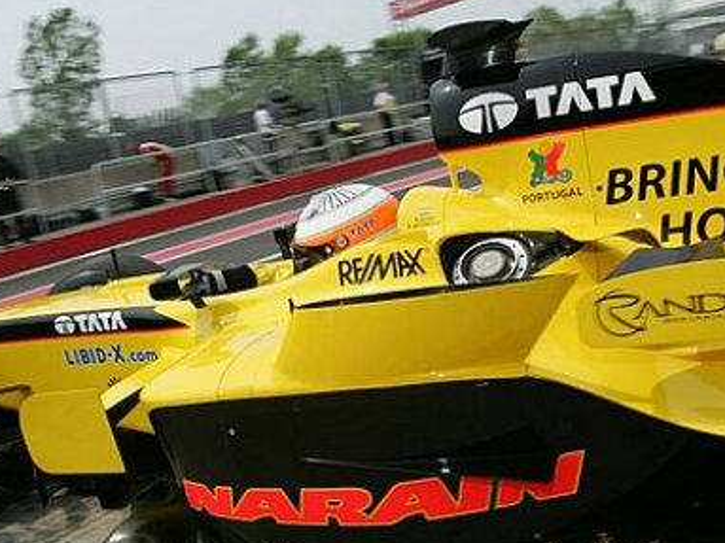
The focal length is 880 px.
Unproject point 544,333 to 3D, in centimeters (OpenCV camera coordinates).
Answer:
(46, 16, 229)

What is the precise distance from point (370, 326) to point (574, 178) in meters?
1.57

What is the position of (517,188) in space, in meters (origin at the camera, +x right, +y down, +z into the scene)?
(0.63, -0.34, 3.68)

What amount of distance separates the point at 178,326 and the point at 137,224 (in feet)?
31.4

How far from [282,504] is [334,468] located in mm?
206

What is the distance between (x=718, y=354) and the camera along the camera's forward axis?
7.20 feet

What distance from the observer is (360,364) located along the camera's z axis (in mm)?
2371

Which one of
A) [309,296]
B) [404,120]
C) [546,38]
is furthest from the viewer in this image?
[404,120]

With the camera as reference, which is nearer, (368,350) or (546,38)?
(368,350)

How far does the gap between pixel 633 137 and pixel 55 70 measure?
37.4m

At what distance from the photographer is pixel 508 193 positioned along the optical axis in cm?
369

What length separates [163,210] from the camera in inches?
503

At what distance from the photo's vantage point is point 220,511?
2.57 metres

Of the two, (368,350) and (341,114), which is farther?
(341,114)

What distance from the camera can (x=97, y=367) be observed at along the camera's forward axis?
3.32 m

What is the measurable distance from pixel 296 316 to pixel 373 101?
16794mm

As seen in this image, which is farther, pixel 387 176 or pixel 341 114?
pixel 341 114

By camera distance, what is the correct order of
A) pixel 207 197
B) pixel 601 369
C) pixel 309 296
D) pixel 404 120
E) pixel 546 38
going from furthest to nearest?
pixel 404 120, pixel 546 38, pixel 207 197, pixel 309 296, pixel 601 369

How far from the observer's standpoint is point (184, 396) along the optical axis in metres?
2.56

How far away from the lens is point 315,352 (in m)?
2.41

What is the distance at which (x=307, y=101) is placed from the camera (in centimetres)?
1688

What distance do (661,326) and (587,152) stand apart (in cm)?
152

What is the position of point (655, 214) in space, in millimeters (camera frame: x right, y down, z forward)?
(1132, -217, 3529)
